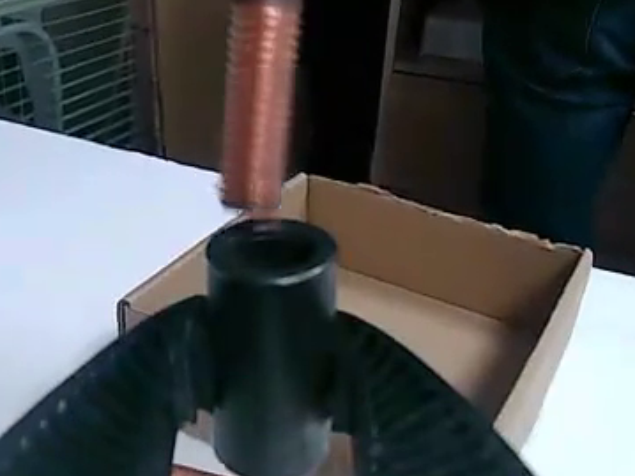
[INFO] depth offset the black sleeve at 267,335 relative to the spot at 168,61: -987 millimetres
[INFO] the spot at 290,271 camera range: 120 millimetres
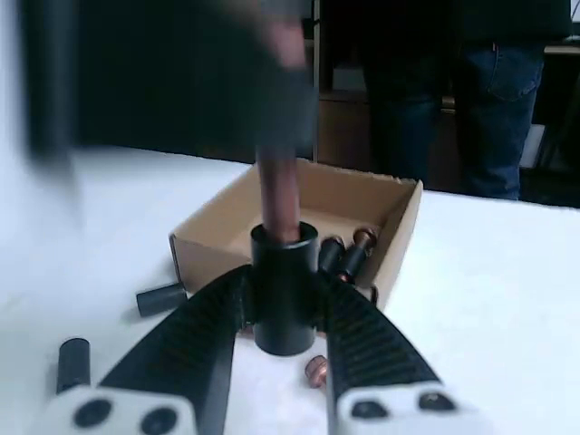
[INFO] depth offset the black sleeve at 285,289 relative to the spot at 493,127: -695 millimetres
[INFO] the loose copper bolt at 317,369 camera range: 240 millimetres
